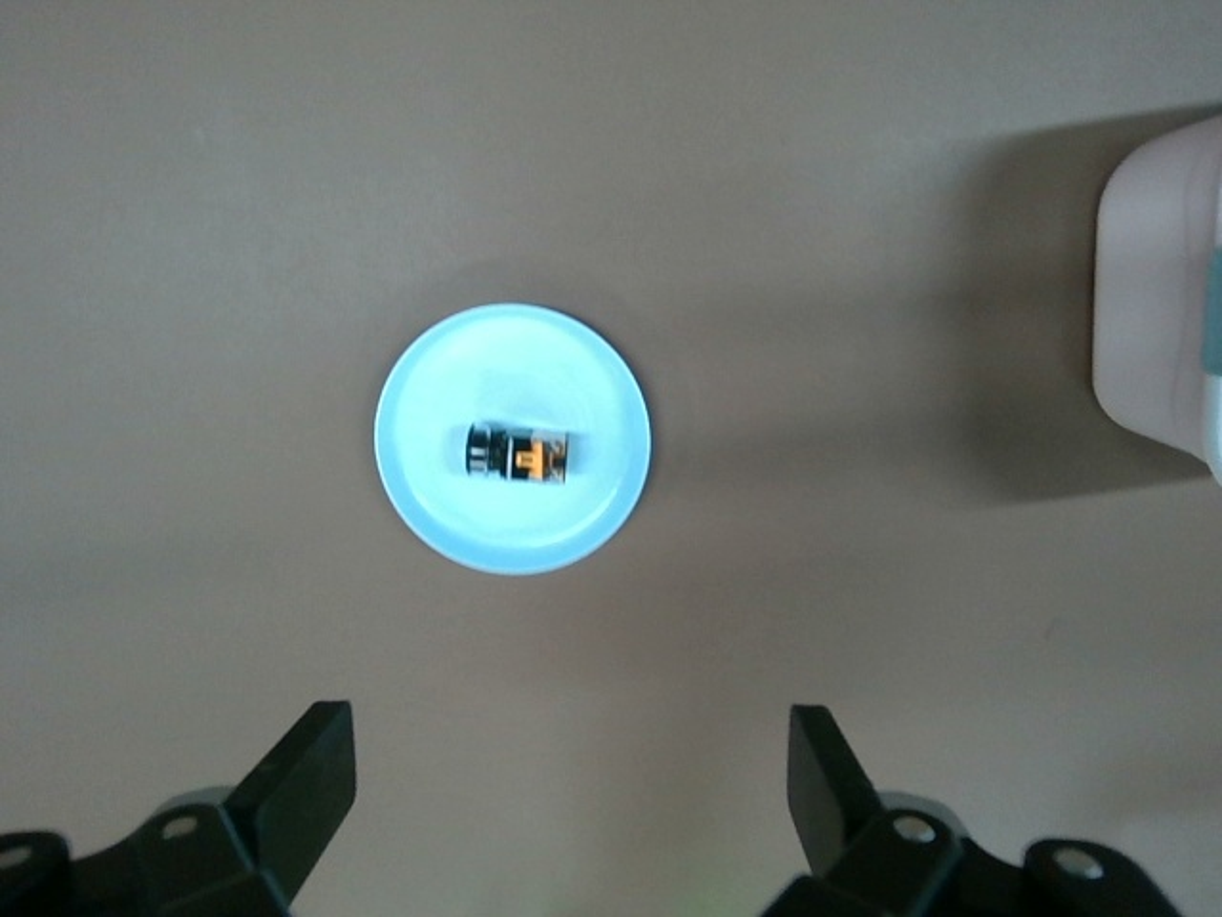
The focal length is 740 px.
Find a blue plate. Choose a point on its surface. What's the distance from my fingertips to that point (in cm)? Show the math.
Where the fingertips would meet: pixel (570, 746), depth ≈ 16.4 cm
Blue plate: pixel (510, 363), depth ≈ 50.2 cm
Ahead = object depth − fingertip depth = 50.2 − 16.4 = 33.8 cm
Right of the fingertips ≈ -6.2 cm
Down from the fingertips ≈ -13.2 cm
Straight-line distance = √(ahead² + right² + down²) = √(33.8² + (-6.2)² + (-13.2)²) = 36.8 cm
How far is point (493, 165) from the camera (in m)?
0.473
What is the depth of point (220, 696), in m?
0.562
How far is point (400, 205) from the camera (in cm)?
47.7
